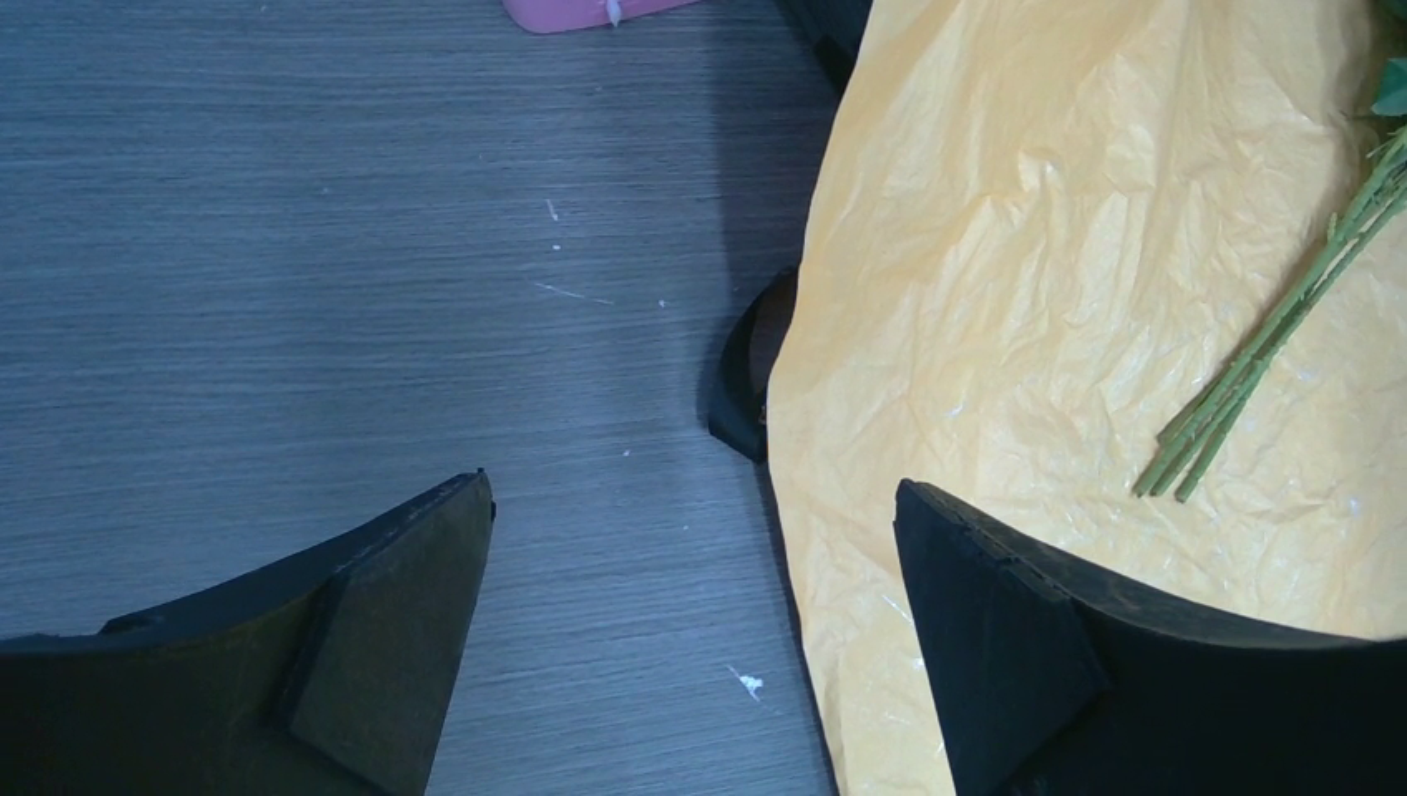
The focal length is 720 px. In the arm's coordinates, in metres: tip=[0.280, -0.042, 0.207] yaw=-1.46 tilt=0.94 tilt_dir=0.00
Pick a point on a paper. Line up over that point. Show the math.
Paper: at (1092, 169)
Spot straight below the gripper: (634, 463)
Offset right in the image ≈ 0.217 m
Offset up in the image ≈ 0.140 m
Image right, in the arm's axes = (cos(yaw), sin(yaw)) = (cos(-1.46), sin(-1.46)) = (0.111, -0.994)
Image up, in the arm's axes = (-sin(yaw), cos(yaw)) = (0.994, 0.111)
Move = offset right × image right + offset up × image up = 0.217 × (0.111, -0.994) + 0.140 × (0.994, 0.111) = (0.163, -0.200) m
Target = tip + move = (0.280, -0.042) + (0.163, -0.200) = (0.443, -0.242) m
Length of the move = √(0.163² + (-0.200)²) = 0.258 m
Lined up before moving (within 0.02 m)? 0.258 ≥ 0.02, so no
